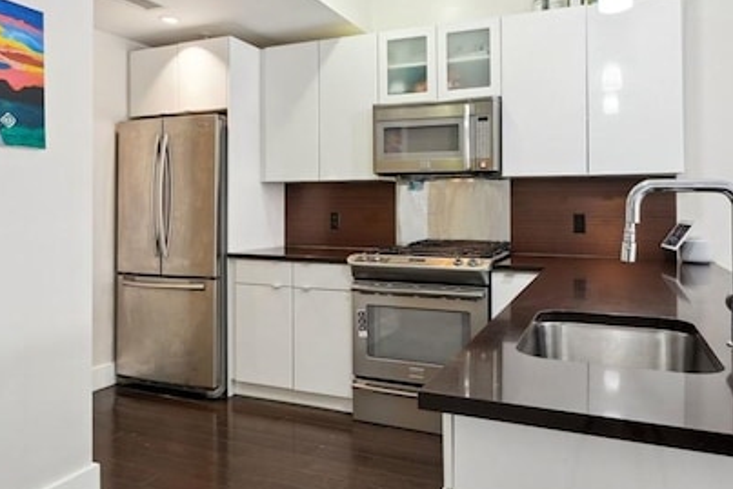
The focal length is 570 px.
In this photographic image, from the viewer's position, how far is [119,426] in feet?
10.4

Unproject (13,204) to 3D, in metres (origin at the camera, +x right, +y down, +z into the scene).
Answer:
(-1.24, -0.14, 2.04)

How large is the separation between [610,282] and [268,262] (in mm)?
2014

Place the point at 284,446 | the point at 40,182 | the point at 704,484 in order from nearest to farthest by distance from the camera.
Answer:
the point at 704,484 < the point at 40,182 < the point at 284,446

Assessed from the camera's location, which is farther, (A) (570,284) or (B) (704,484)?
(A) (570,284)

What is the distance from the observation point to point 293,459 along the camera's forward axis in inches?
107

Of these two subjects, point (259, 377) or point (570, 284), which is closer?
point (570, 284)

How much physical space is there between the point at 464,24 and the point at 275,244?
1976 mm

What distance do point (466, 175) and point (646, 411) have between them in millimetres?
2543

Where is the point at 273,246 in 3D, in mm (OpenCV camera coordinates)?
(-655, 7, 4075)

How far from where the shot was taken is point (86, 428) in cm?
236

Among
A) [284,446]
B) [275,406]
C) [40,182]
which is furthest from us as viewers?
[275,406]

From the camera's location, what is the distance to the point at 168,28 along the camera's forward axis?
3.60 meters

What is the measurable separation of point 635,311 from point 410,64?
2.24 metres

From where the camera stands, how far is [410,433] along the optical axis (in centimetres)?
304

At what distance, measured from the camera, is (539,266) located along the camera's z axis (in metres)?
2.86

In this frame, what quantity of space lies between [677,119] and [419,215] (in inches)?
62.1

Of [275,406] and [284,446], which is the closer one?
[284,446]

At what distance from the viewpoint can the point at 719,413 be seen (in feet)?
2.67

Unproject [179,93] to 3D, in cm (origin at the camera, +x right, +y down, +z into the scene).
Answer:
(-121, -98, 369)

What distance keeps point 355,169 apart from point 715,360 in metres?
2.65

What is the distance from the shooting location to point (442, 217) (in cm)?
362

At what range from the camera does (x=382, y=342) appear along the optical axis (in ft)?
10.4
